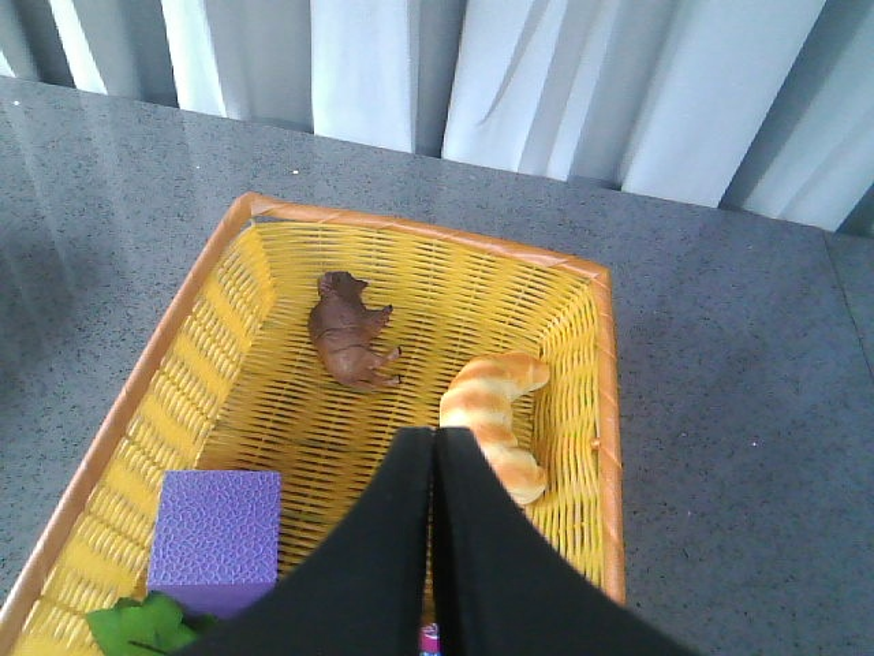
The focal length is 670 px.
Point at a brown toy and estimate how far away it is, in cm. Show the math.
Pixel: (344, 327)
Edge pixels: (341, 272), (364, 390)
Apparent span = sqrt((364 - 341)^2 + (390 - 272)^2) = 120 px
Physical span ≈ 8.9 cm
Distance from the camera = focal length * physical span / apparent span = 670 * 8.9 / 120 = 49.7 cm
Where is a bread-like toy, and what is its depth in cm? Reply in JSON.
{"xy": [478, 399], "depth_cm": 44.0}
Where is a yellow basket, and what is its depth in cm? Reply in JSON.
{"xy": [228, 390], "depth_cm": 45.9}
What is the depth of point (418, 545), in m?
0.076
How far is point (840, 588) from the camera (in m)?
0.440
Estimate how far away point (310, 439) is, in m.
0.451
